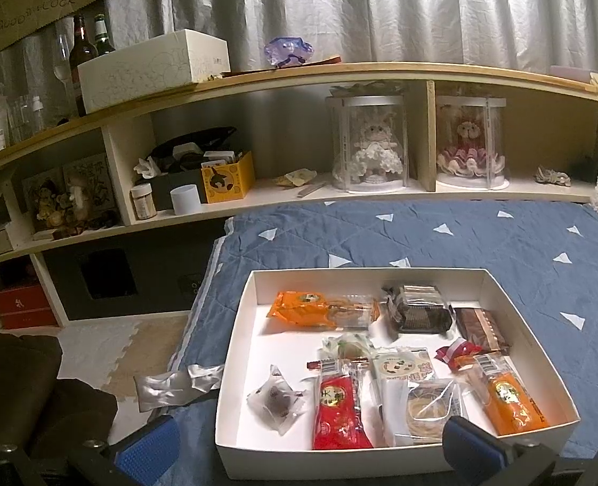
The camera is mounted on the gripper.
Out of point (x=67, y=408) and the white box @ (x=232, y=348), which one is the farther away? point (x=67, y=408)
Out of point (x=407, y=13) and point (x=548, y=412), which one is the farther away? point (x=407, y=13)
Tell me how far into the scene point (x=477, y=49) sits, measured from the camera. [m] 0.971
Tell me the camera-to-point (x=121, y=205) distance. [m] 0.865
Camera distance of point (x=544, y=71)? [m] 0.943
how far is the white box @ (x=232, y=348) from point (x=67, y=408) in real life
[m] 0.370
